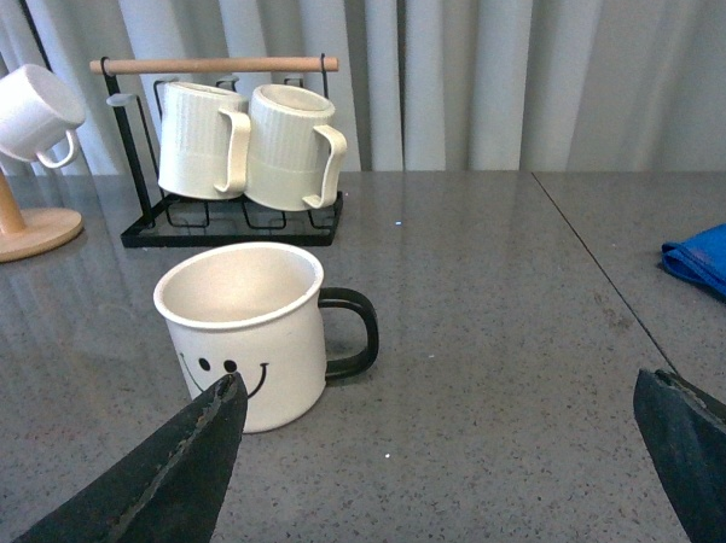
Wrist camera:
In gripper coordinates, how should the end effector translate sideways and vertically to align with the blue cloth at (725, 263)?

29 cm right; 14 cm down

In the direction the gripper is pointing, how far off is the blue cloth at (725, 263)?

30 cm

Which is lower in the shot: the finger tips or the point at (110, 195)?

the finger tips

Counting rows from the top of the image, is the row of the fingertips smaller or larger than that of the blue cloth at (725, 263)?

larger

